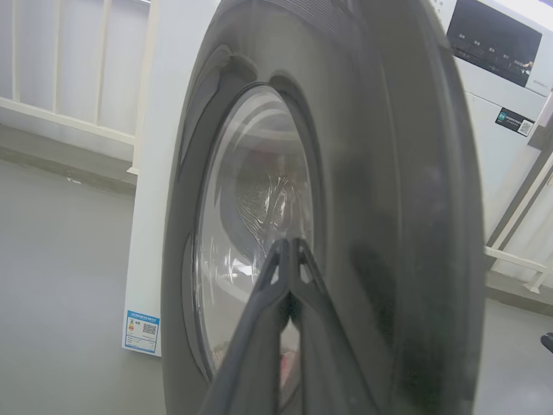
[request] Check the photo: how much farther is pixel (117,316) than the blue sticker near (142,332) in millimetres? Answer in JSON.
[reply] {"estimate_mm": 116}
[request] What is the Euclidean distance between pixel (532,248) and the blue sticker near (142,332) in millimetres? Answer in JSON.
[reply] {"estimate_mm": 1893}
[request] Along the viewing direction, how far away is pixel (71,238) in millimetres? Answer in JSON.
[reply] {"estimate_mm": 914}
